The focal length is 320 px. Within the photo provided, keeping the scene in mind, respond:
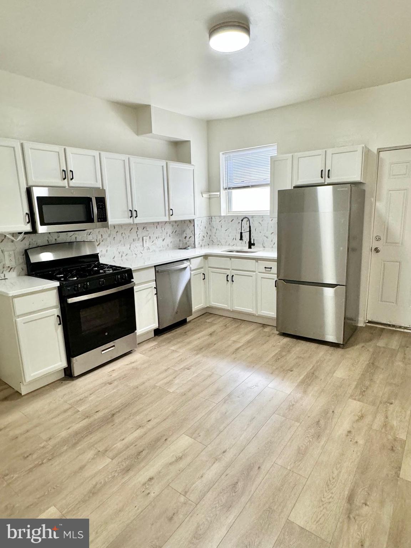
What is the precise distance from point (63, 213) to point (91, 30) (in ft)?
4.84

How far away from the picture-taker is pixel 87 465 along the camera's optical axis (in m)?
1.94

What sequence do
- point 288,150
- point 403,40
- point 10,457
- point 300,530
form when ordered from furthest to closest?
point 288,150, point 403,40, point 10,457, point 300,530

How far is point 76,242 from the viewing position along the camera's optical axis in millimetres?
3441

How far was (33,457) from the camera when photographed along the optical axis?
6.63 feet

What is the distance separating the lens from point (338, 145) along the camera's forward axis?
12.4ft

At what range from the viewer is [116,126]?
12.5 ft

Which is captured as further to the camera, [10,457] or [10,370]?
[10,370]

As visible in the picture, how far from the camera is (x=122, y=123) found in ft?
12.7

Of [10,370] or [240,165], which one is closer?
[10,370]

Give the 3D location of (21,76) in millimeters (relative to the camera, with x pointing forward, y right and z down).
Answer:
(2939, -1694, -1816)

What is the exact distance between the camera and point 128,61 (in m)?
2.70

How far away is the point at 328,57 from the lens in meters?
2.74

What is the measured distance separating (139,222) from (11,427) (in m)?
2.38

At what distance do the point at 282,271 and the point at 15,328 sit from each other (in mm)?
2655

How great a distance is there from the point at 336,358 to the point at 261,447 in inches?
59.4

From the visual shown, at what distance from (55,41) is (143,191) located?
5.52 ft

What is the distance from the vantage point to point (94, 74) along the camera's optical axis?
9.62 feet

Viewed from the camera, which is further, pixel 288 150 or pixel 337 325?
pixel 288 150

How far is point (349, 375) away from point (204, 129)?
3.90 metres

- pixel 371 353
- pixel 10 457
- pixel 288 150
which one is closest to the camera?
pixel 10 457

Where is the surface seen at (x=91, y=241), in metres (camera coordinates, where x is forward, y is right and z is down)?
(3.62, -1.30, -0.37)

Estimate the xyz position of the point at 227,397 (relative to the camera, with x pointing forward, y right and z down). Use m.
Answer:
(2.59, 0.18, 1.01)
